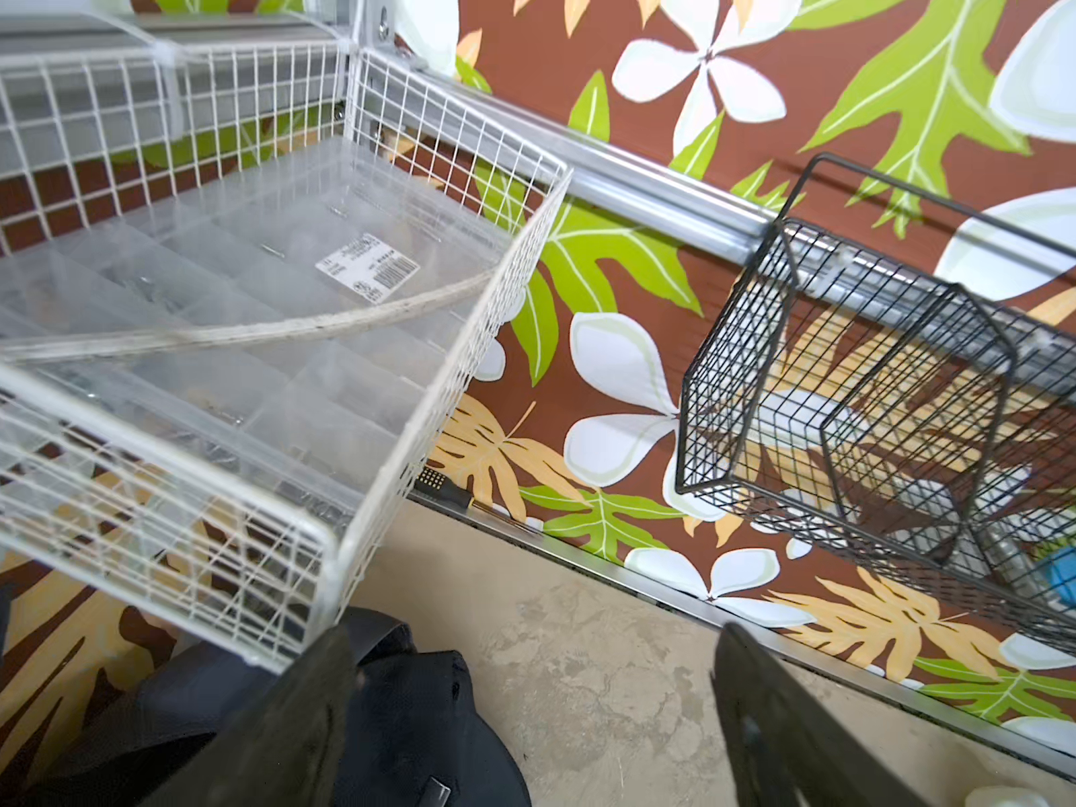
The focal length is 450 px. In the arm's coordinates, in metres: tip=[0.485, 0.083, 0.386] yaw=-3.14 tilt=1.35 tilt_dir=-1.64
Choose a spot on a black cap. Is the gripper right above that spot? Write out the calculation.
Black cap: pixel (441, 726)
Going straight down, the gripper lands: below the picture
Offset right in the picture ≈ 0.010 m
Offset up in the picture ≈ 0.063 m
Picture right, in the arm's axes = (cos(yaw), sin(yaw)) = (cos(-3.14), sin(-3.14)) = (-1.000, -0.002)
Picture up, in the arm's axes = (-sin(yaw), cos(yaw)) = (0.002, -1.000)
Move = offset right * picture right + offset up * picture up = 0.010 * (-1.000, -0.002) + 0.063 * (0.002, -1.000) = (-0.010, -0.063) m
Goal = tip + move = (0.485, 0.083) + (-0.010, -0.063) = (0.475, 0.020) m
Distance to move = sqrt((-0.010)^2 + (-0.063)^2) = 0.064 m
Lined up (within 0.02 m)? 0.064 >= 0.02, so no
